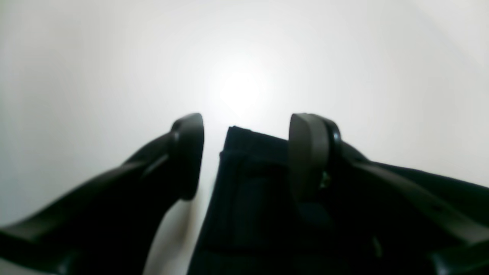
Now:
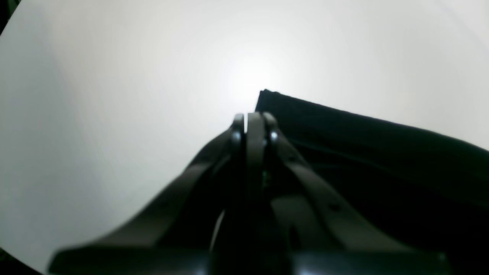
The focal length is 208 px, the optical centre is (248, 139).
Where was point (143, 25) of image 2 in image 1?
[101, 39]
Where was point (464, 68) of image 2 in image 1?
[449, 90]
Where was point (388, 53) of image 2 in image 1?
[372, 73]
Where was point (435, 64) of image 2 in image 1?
[420, 85]
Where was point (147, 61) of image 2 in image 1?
[104, 80]
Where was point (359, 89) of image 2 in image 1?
[342, 113]
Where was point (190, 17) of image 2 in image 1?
[156, 31]
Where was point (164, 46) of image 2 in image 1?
[125, 64]
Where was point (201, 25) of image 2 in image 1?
[168, 40]
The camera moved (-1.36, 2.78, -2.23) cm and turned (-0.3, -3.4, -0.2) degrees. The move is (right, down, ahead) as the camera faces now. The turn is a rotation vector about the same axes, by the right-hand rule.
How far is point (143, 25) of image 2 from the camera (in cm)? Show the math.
Same point in image 1: (101, 39)
Lens distortion: small
With the camera's turn undone = (101, 39) rotated by (0.3, 3.4, 0.2) degrees = (119, 41)
Shift in x = 119 - 143 = -24 px
Pixels from centre = 119 - 248 = -129 px
Depth = (focal length * move right - pixels from centre * move ahead) / shift = (208 * (-1.36) - (-129) * (-2.23)) / (-24) = (-282.88 - 287.67) / (-24) = -570.55 / (-24) = 23.8 cm
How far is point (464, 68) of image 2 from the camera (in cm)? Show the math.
Same point in image 1: (449, 90)
Lens distortion: too large to triangulate
Estimated depth ~ 24.0 cm
